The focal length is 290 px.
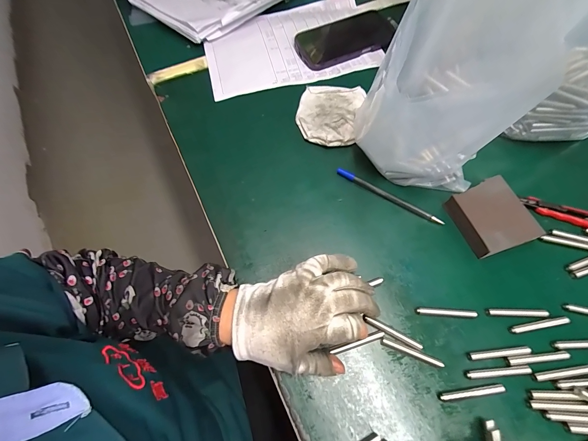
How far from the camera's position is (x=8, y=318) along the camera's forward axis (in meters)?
0.193

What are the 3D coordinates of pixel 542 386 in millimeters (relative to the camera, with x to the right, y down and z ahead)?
(228, 152, 266)

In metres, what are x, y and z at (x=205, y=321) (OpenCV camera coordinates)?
(-0.079, 0.091, 0.262)

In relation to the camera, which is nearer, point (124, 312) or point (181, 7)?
point (124, 312)

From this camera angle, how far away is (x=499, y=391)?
0.863 ft

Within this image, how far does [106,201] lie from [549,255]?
2369 millimetres

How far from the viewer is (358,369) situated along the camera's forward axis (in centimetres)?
27.9

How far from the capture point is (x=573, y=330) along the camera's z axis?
0.949 feet

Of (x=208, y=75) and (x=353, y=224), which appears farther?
(x=208, y=75)

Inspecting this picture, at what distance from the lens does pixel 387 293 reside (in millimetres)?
311

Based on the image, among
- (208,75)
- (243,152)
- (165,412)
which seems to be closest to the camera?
(165,412)

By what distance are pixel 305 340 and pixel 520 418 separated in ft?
0.682

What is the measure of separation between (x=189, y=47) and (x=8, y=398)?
554 mm

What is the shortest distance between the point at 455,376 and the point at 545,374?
3.18 inches

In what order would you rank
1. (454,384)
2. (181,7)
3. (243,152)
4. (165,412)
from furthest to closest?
(181,7), (243,152), (454,384), (165,412)

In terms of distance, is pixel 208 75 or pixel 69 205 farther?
pixel 69 205

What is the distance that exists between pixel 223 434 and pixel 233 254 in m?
0.211

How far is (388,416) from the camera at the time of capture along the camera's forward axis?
26.2 centimetres

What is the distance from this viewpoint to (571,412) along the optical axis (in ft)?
0.839

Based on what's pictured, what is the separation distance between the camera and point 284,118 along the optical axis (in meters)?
0.430

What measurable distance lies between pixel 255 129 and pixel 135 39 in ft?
1.145

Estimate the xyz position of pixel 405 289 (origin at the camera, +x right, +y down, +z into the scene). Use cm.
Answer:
(12.0, 7.4, 31.3)

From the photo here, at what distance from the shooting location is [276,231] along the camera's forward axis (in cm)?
34.3
